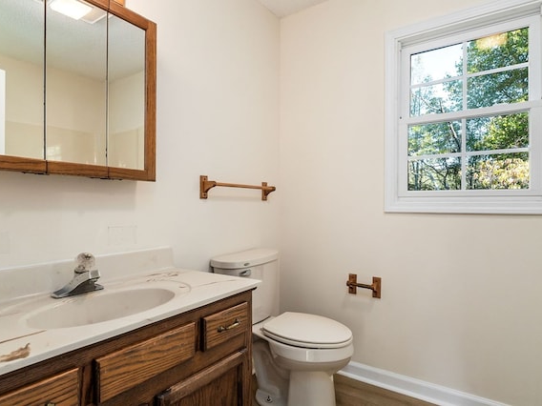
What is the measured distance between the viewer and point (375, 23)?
6.50 feet

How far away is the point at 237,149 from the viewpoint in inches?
78.8

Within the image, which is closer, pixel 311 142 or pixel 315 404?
pixel 315 404

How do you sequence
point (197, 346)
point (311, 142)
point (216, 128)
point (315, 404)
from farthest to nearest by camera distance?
point (311, 142) > point (216, 128) > point (315, 404) > point (197, 346)

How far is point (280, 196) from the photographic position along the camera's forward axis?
239cm

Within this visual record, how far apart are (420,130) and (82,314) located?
1911mm

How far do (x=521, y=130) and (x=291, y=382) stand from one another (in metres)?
1.75

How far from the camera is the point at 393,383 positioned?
189 centimetres

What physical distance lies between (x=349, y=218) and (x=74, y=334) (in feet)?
5.40

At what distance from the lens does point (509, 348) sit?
63.1 inches

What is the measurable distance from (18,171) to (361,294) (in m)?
1.81

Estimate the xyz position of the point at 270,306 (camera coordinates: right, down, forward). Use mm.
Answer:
(-2, 626, 1958)

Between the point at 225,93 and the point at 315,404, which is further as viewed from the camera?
the point at 225,93

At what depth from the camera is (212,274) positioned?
1.41 meters

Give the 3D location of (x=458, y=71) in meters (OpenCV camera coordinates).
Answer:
(1.06, -0.75, 1.82)

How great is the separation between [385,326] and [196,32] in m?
1.98

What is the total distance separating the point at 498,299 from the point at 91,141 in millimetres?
2016

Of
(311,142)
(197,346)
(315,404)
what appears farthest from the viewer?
(311,142)

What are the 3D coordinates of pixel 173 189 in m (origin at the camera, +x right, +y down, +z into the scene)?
(-0.48, -0.07, 1.60)

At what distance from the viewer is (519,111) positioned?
1629mm

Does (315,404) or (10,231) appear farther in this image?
(315,404)

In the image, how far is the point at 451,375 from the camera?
68.1 inches

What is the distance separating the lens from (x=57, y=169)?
1106mm
